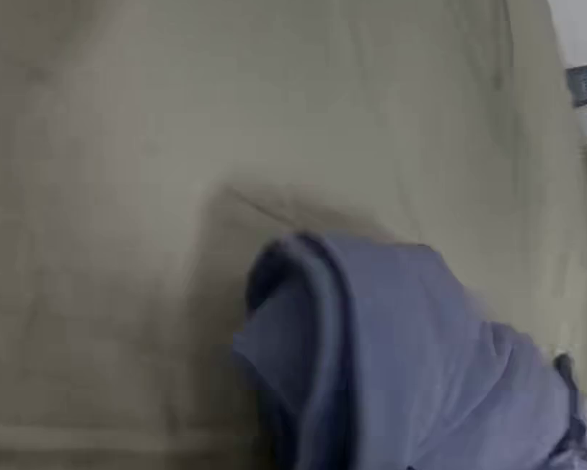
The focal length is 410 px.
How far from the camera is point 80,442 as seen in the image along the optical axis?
73 mm

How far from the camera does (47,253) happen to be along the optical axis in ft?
0.25

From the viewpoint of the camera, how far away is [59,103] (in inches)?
3.10

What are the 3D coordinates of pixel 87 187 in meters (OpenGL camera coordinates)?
(-0.045, 0.011, -0.083)

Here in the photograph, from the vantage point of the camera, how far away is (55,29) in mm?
77

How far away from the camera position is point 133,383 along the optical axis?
84mm

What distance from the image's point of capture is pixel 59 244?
0.08m

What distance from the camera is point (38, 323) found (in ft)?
0.24

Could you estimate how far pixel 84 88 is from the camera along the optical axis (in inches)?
3.27

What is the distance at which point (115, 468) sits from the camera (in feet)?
0.25
